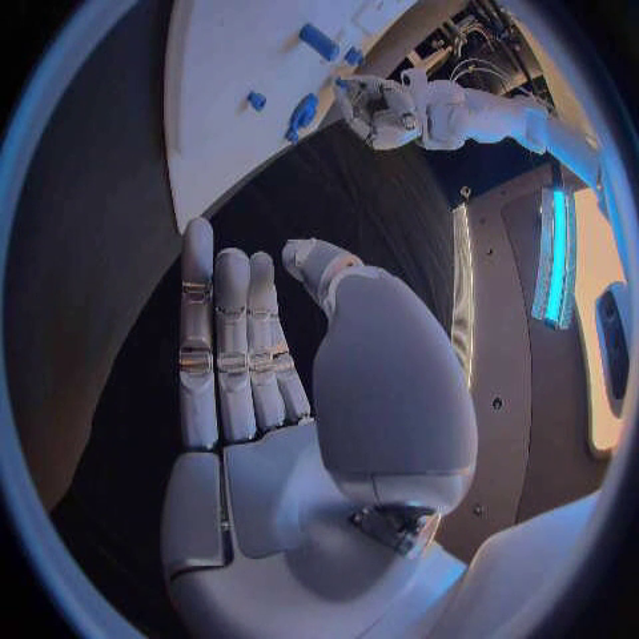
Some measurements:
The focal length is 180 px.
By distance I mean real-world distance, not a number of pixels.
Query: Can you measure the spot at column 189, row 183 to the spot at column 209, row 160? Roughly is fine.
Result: 29 millimeters.
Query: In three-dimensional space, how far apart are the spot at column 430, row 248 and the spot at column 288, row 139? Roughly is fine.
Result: 1632 millimeters.
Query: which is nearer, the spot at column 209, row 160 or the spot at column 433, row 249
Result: The spot at column 209, row 160.
